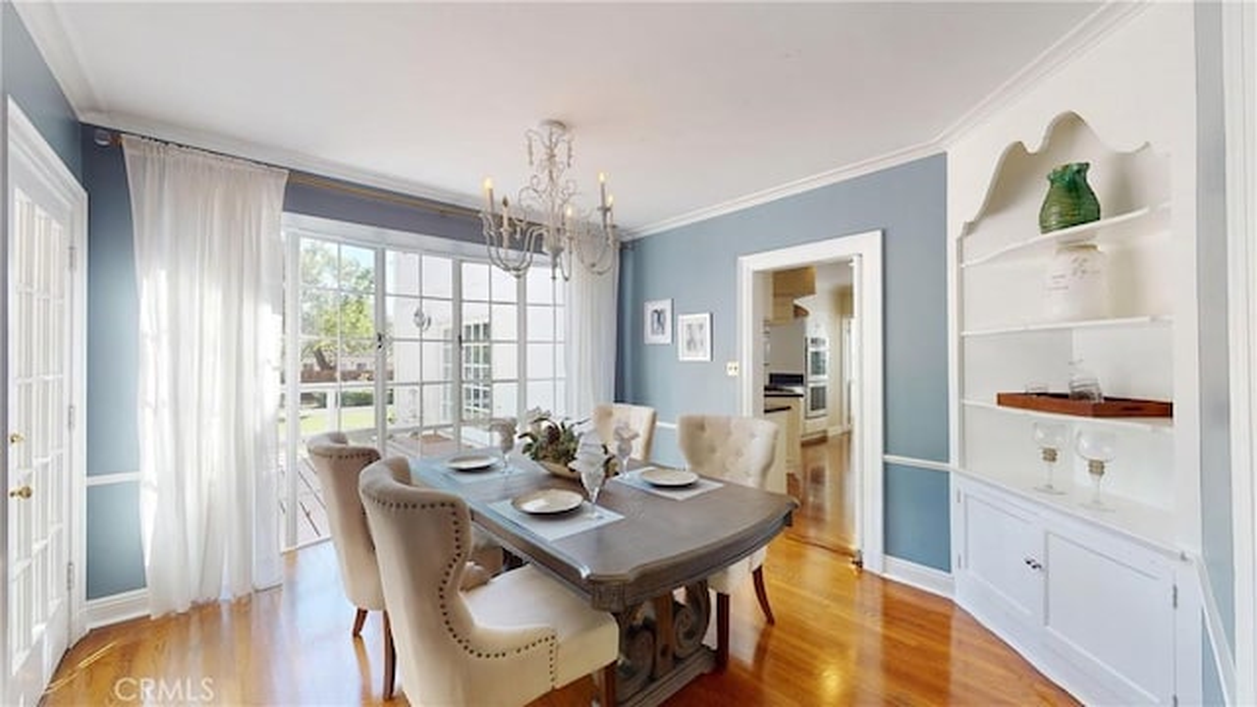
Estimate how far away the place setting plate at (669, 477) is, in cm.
216.2
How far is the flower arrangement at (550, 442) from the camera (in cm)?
222.7
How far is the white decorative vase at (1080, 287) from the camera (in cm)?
192.7
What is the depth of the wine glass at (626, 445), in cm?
197.5
